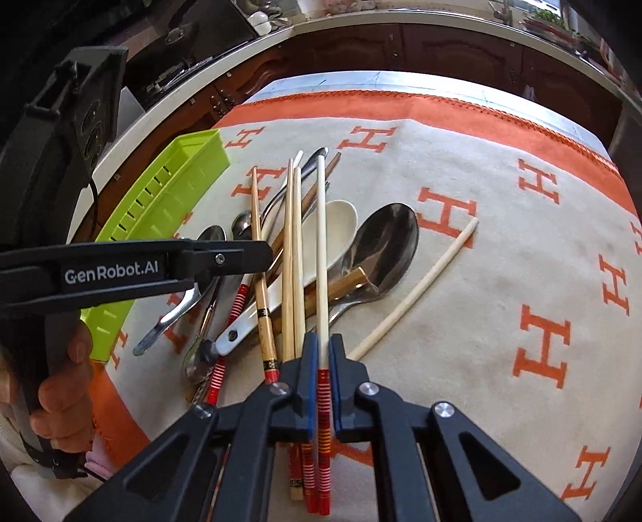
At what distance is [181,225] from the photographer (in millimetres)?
232

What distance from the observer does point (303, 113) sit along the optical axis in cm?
27.2

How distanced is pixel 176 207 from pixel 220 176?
2.58 inches

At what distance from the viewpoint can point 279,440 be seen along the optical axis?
2.58 inches

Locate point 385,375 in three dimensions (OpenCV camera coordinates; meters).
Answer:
(0.034, 0.053, 0.123)

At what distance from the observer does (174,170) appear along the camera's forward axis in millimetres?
286

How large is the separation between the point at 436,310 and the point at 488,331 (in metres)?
0.035

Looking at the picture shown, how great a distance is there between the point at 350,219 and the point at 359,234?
0.012 m

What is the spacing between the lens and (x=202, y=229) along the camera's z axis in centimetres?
21.6

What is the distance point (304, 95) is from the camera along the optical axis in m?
0.299

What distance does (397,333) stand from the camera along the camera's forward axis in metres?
0.131

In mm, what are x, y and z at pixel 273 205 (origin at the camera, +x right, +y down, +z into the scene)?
(-41, -59, 194)

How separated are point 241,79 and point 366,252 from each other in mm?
655

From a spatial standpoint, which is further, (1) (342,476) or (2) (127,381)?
(2) (127,381)

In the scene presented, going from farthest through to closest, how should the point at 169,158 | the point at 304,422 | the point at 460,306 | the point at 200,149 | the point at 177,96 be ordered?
the point at 177,96, the point at 169,158, the point at 200,149, the point at 460,306, the point at 304,422

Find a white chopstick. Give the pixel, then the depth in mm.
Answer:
(321, 241), 147 mm

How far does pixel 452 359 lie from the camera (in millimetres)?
115

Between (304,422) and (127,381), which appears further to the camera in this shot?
(127,381)
